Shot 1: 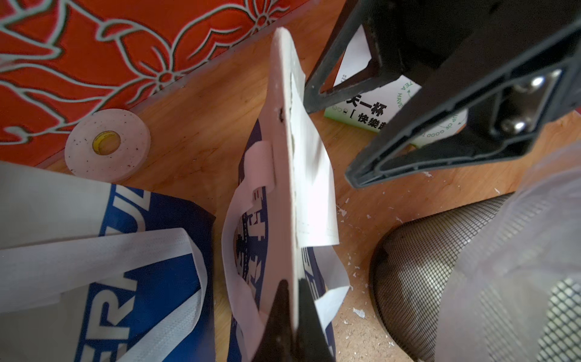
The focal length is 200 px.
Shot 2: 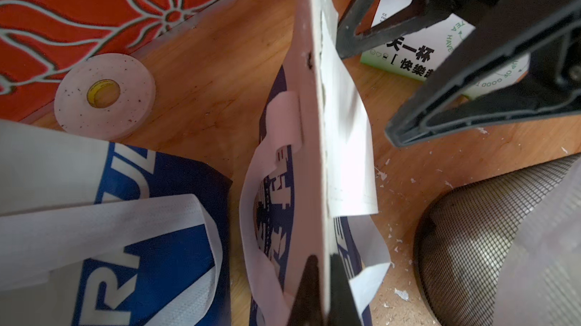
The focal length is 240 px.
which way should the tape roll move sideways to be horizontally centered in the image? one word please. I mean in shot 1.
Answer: Right
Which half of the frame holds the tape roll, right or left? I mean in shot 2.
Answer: Left
